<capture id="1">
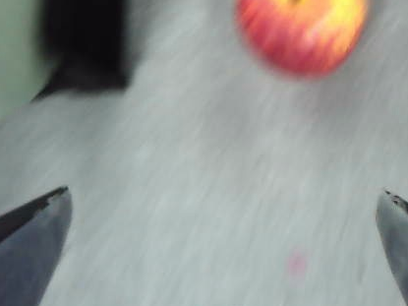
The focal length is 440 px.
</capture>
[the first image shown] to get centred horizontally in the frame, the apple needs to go left.
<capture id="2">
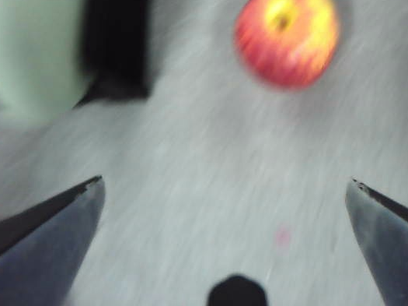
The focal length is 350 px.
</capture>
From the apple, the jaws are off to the left as seen in the photo.
